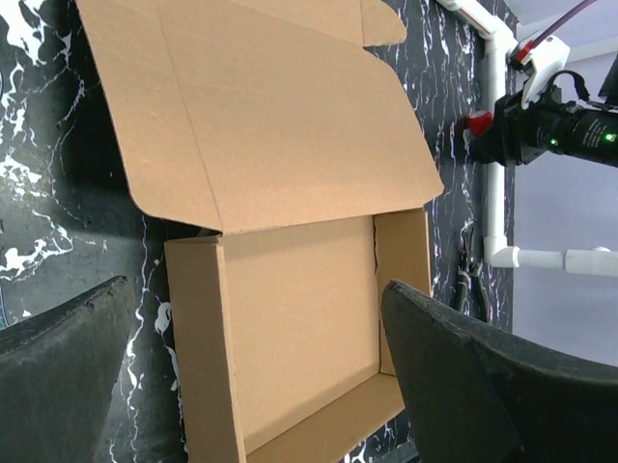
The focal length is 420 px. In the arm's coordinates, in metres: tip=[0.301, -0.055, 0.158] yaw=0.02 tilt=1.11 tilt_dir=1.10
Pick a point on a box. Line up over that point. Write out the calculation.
Box: at (274, 149)
Going straight down, the gripper lands at: (95, 269)
Error right in the picture ≈ 0.103 m
Error up in the picture ≈ 0.082 m
Picture right, in the arm's axes = (cos(yaw), sin(yaw)) = (cos(0.02), sin(0.02)) = (1.000, 0.020)
Picture up, in the arm's axes = (-sin(yaw), cos(yaw)) = (-0.020, 1.000)
Move = error right × picture right + error up × picture up = 0.103 × (1.000, 0.020) + 0.082 × (-0.020, 1.000) = (0.101, 0.084) m
Target = tip + move = (0.301, -0.055) + (0.101, 0.084) = (0.402, 0.029) m
Distance to move = √(0.101² + 0.084²) = 0.131 m
Lined up already (within 0.02 m)? 0.131 ≥ 0.02, so no
